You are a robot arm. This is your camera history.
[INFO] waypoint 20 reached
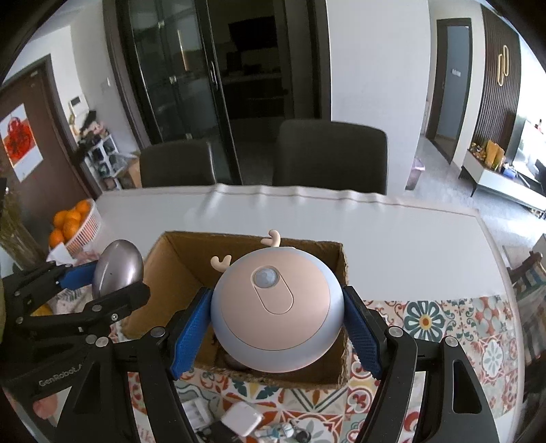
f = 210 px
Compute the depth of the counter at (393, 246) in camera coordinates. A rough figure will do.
From the viewpoint of this photo, the counter at (393, 246) is 39cm away.
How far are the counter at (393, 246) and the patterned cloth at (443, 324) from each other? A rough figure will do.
The estimated distance from the patterned cloth at (443, 324) to the counter at (393, 246) is 20cm.
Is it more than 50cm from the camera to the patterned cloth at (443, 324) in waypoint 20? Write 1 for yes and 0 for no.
0
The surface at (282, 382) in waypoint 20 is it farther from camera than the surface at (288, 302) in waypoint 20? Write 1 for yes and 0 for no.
1
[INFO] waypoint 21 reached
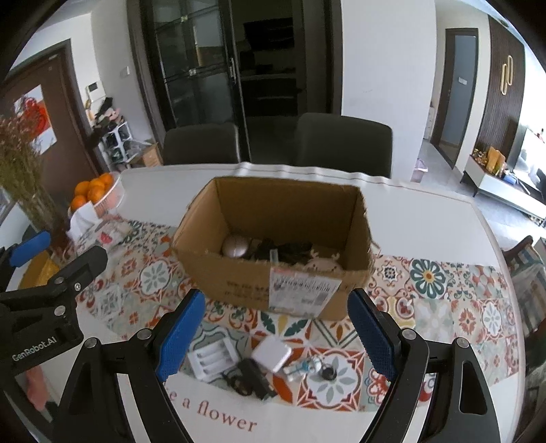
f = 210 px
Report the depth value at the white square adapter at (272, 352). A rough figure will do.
The white square adapter at (272, 352) sits 26cm from the camera.
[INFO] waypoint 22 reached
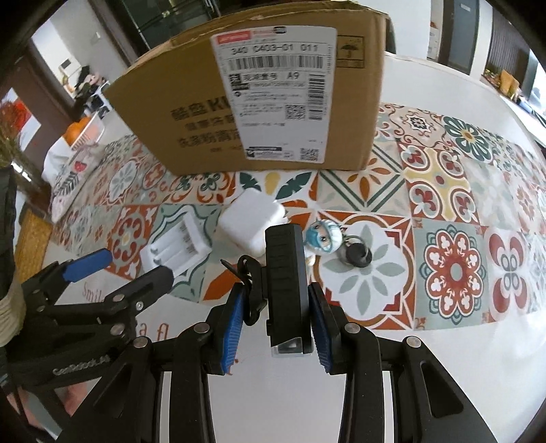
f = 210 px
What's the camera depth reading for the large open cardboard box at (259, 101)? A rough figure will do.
The z-distance from the camera to the large open cardboard box at (259, 101) is 13cm.
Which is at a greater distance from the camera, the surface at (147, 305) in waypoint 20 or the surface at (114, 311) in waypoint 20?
Seen from the camera, of the surface at (147, 305) in waypoint 20 and the surface at (114, 311) in waypoint 20 the further one is the surface at (147, 305) in waypoint 20.
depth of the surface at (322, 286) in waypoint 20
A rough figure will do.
The distance from the camera to the surface at (322, 286) in waypoint 20 is 10cm.
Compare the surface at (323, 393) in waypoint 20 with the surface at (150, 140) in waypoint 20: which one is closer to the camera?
Weighing the surface at (323, 393) in waypoint 20 against the surface at (150, 140) in waypoint 20 for camera distance, the nearer is the surface at (323, 393) in waypoint 20.
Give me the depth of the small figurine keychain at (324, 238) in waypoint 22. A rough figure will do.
The depth at the small figurine keychain at (324, 238) in waypoint 22 is 15cm.
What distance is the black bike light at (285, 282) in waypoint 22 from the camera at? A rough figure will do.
Looking through the camera, the black bike light at (285, 282) in waypoint 22 is about 10cm away.
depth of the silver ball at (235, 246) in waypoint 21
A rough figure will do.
In camera coordinates, the silver ball at (235, 246) in waypoint 21 has a depth of 37cm.
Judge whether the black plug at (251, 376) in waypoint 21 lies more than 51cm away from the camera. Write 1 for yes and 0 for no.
0
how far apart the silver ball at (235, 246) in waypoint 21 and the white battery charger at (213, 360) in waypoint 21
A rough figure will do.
The real-world distance between the silver ball at (235, 246) in waypoint 21 and the white battery charger at (213, 360) in waypoint 21 is approximately 20cm.
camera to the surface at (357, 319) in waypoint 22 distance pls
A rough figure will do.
The surface at (357, 319) in waypoint 22 is at a depth of 14cm.
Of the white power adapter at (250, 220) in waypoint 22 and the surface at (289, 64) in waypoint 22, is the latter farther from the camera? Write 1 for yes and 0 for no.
0
